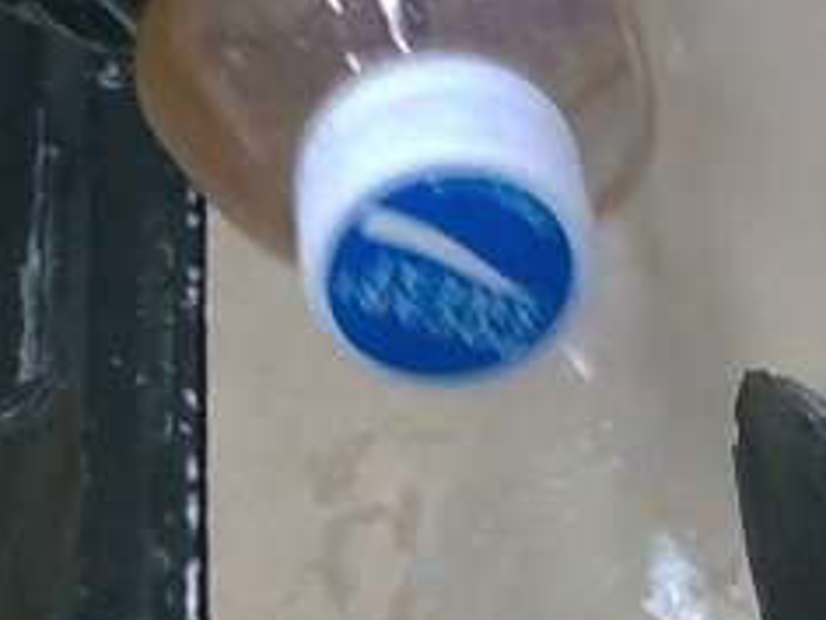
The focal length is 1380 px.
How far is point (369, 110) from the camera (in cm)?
13.6
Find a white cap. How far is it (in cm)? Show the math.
Position in the image: (439, 169)
Endpoints: (442, 54), (442, 383)
Apparent size = 383 - 54 = 329 px
Actual size ~ 3.3 cm
Depth = focal length * actual size / apparent size = 1380 * 3.3 / 329 = 13.8 cm
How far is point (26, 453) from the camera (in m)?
0.128
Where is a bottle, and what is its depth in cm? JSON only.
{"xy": [393, 61], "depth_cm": 15.0}
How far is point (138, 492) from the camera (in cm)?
41.7
